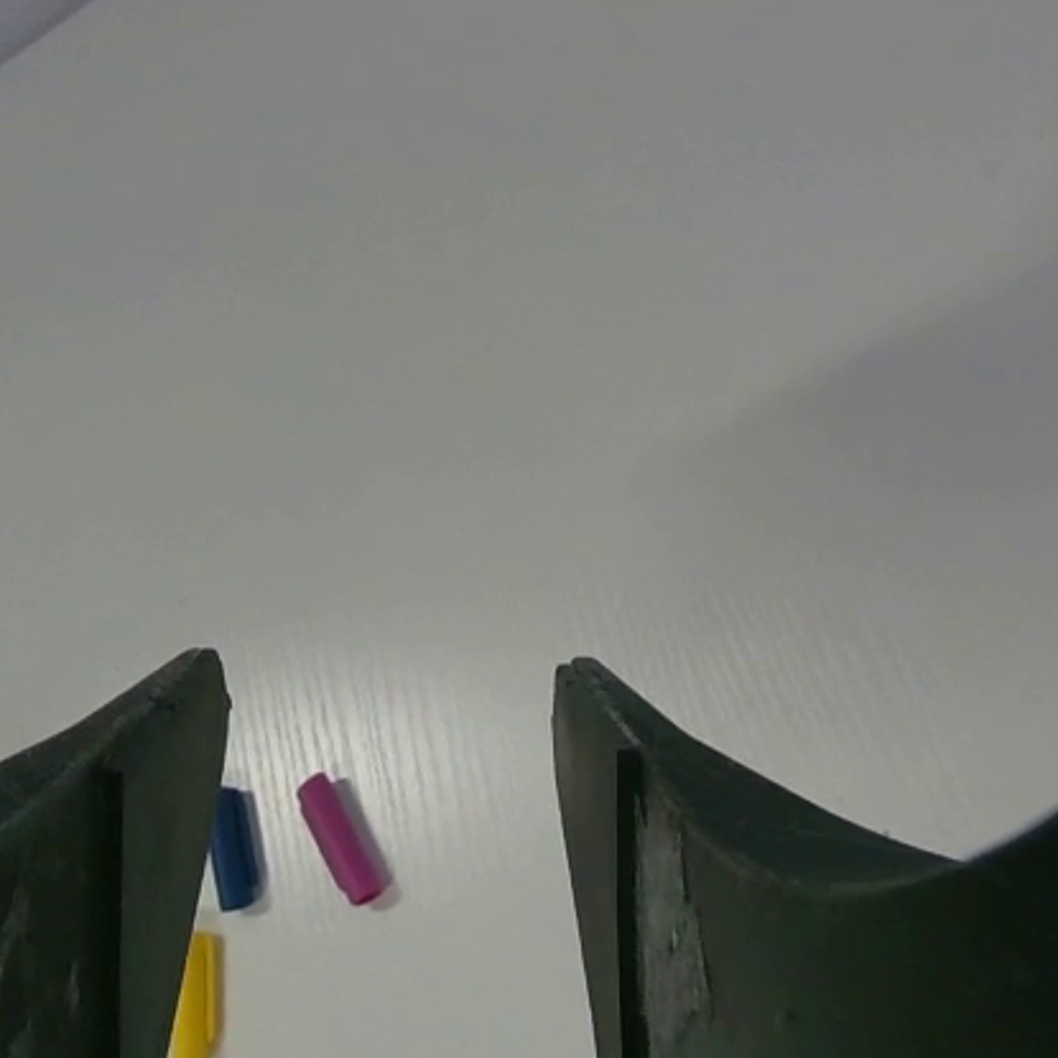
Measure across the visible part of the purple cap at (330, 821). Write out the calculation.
True size ≈ 4.1 cm
Edges: (308, 781), (371, 898)
Size in pixels = sqrt((371 - 308)^2 + (898 - 781)^2) = 133 px
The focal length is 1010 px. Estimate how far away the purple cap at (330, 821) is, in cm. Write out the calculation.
Distance from the camera = focal length * true size / size in pixels = 1010 * 4.1 / 133 = 31.1 cm
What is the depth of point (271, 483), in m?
0.377
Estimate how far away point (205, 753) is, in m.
0.140
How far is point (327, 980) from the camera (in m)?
0.308
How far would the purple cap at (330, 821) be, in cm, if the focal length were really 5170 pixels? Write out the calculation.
Distance from the camera = focal length * true size / size in pixels = 5170 * 4.1 / 133 = 159.4 cm
